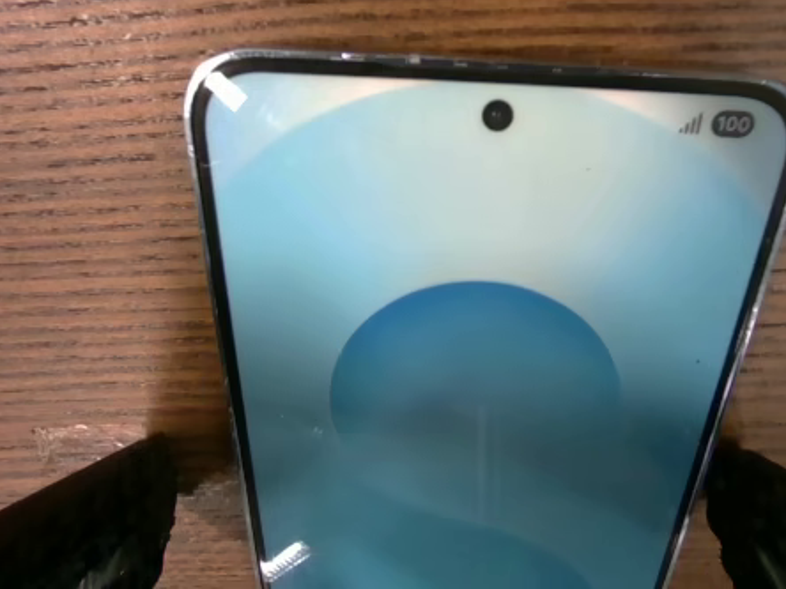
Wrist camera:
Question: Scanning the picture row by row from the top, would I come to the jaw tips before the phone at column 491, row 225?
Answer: no

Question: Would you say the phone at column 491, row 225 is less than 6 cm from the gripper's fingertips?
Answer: yes

